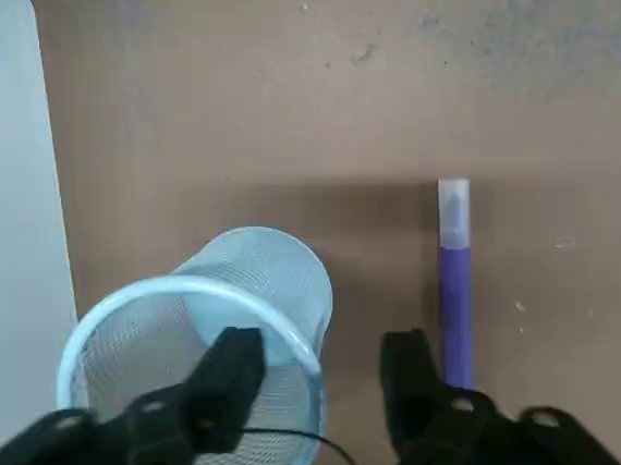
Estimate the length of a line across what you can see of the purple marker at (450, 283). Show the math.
True size: about 1.6 cm
Opposite edges: (439, 284), (470, 283)
Apparent size = sqrt((470 - 439)^2 + (284 - 283)^2) = 31 px
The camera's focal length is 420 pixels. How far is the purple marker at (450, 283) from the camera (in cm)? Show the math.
Distance = focal length * true size / apparent size = 420 * 1.6 / 31 = 21.7 cm
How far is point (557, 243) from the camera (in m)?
0.23
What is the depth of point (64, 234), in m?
0.23
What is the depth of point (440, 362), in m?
0.24
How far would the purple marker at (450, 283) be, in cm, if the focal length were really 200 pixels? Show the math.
Distance = focal length * true size / apparent size = 200 * 1.6 / 31 = 10.3 cm
